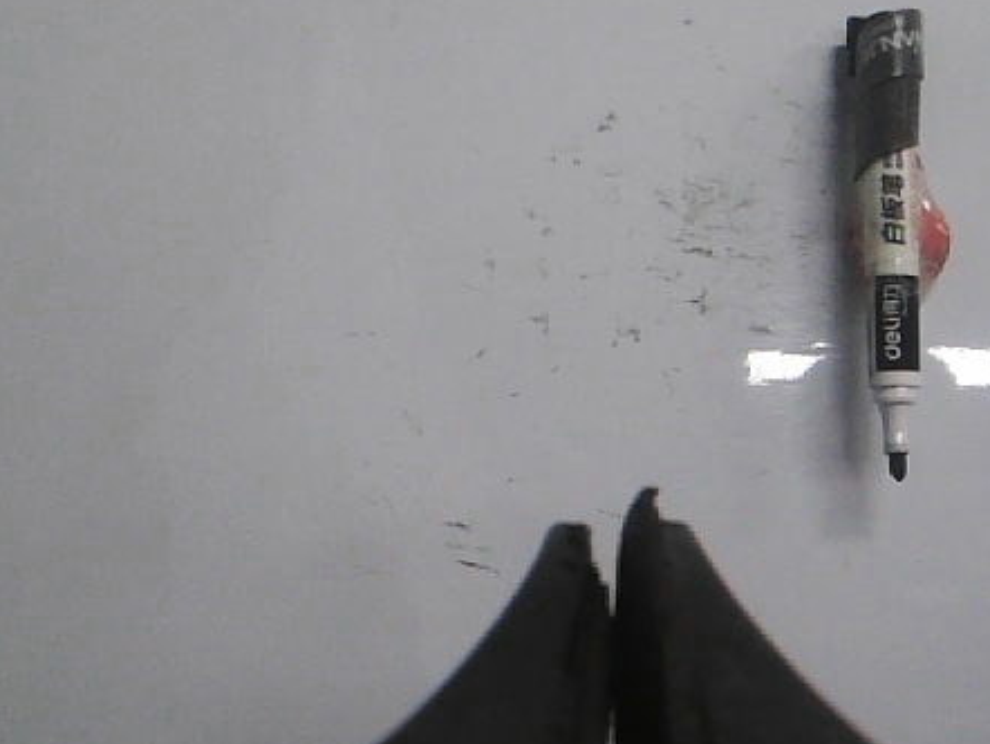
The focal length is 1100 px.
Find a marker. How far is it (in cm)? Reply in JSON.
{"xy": [883, 41], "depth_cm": 32.5}
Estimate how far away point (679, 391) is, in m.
0.35
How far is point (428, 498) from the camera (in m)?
0.36
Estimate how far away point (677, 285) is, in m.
0.35
